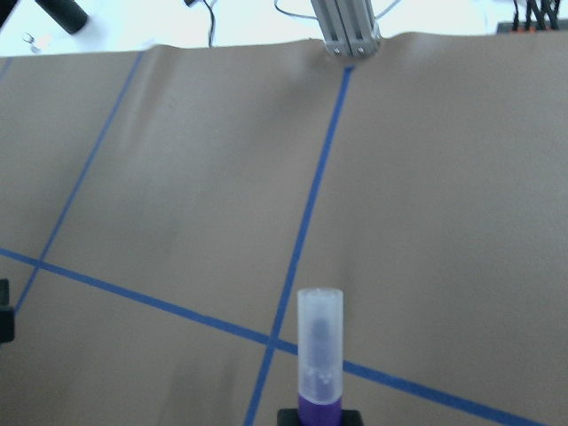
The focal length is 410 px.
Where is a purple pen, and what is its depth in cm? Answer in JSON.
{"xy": [320, 305], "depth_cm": 15.9}
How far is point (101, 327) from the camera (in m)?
0.532
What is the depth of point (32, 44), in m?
1.183
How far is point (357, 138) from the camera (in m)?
0.508
